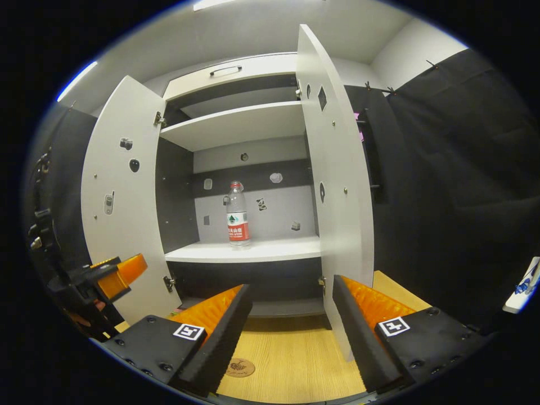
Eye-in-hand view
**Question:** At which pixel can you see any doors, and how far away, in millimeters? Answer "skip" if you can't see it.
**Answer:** (340, 169), 236 millimeters

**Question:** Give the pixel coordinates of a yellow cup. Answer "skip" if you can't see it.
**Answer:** skip

